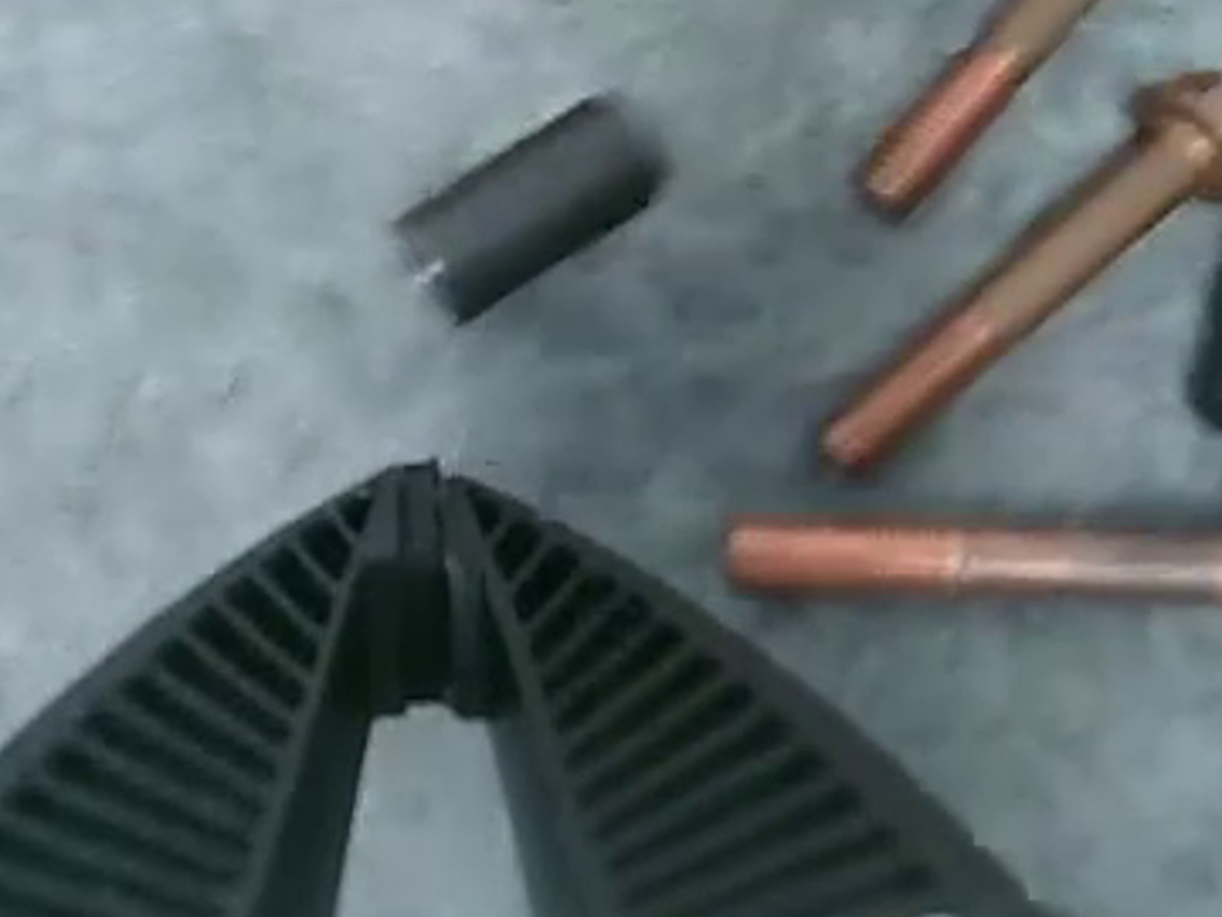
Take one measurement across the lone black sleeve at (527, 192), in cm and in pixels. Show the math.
Actual size: about 1.7 cm
Edge pixels: (502, 152), (568, 255)
Size in pixels = sqrt((568 - 502)^2 + (255 - 152)^2) = 122 px
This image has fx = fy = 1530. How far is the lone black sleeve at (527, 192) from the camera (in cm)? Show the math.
Depth = focal length * actual size / size in pixels = 1530 * 1.7 / 122 = 21.3 cm
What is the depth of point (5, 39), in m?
0.245
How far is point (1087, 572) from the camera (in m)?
0.193
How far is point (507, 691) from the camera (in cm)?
10.4
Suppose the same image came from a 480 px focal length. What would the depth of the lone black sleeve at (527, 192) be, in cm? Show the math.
Depth = focal length * actual size / size in pixels = 480 * 1.7 / 122 = 6.7 cm
